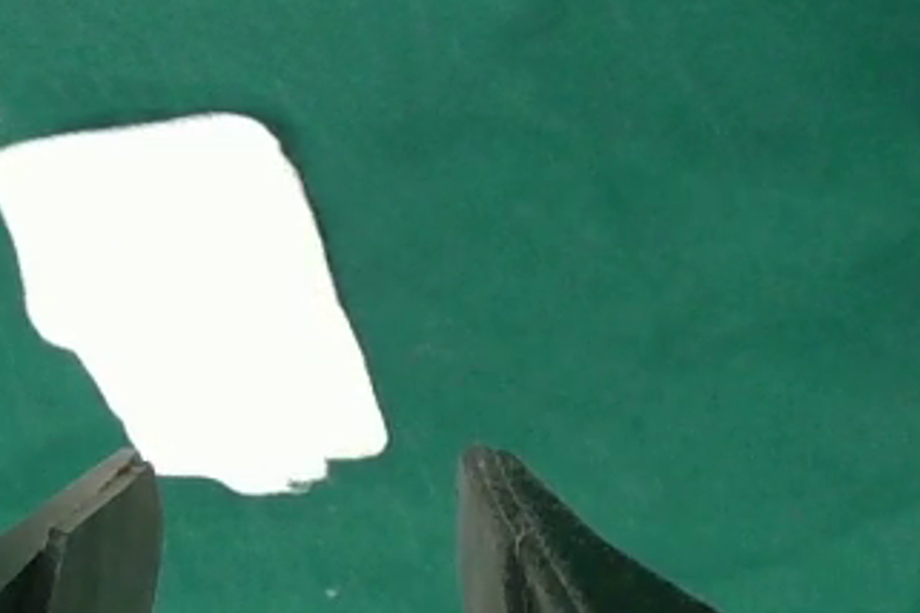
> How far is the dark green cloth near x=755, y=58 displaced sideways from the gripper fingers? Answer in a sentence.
I'd say 0.070 metres to the right.
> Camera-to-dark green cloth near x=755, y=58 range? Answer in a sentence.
I'd say 0.178 metres.
